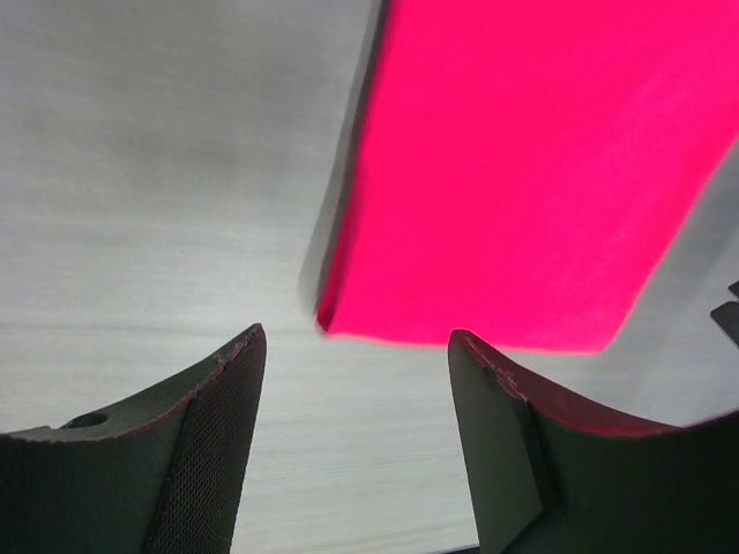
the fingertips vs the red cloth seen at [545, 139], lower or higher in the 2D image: lower
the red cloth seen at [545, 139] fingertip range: 15.2 cm
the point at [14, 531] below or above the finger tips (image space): below
